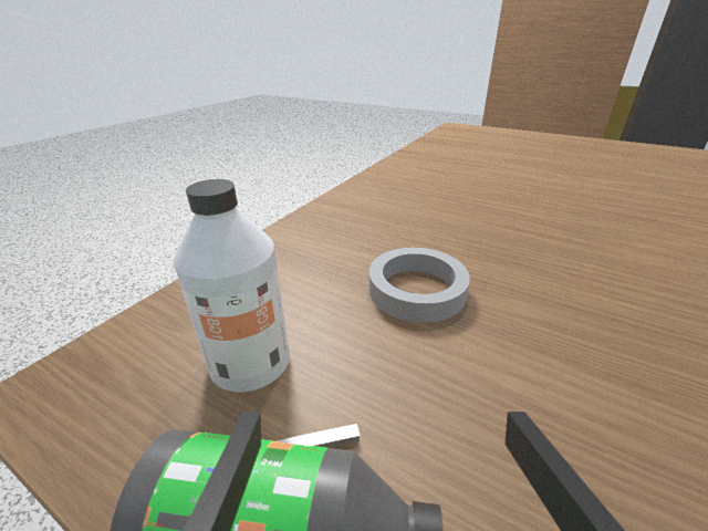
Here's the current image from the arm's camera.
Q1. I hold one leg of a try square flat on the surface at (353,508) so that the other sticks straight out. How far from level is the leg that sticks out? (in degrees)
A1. Around 54 deg.

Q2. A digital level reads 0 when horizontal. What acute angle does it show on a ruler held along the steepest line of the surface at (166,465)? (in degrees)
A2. Around 2 deg.

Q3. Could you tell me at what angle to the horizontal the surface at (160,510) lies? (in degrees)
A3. Around 29 deg.

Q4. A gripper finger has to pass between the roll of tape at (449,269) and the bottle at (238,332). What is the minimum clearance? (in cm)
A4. Around 10.0cm.

